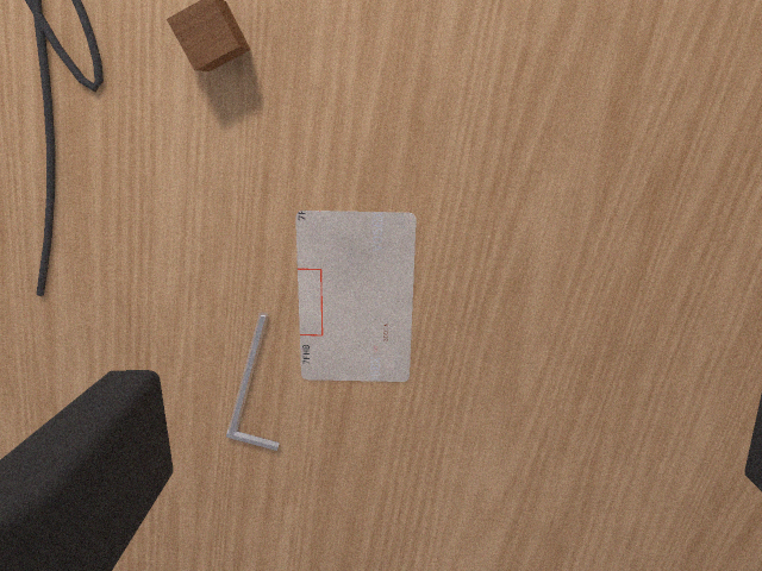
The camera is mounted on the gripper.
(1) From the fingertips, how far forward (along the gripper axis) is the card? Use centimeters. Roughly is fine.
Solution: 17 centimeters
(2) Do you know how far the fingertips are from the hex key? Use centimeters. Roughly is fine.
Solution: 20 centimeters
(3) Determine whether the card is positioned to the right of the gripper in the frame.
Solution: no
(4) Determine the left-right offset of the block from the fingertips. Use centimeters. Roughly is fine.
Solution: 8 centimeters to the left
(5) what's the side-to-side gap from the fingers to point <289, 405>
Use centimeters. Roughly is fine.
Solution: 6 centimeters to the left
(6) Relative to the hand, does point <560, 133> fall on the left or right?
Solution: right
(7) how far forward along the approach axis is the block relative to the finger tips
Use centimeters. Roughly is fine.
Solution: 14 centimeters
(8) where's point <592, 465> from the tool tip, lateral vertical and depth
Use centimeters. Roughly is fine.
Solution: 10 centimeters to the right, 13 centimeters down, 17 centimeters forward
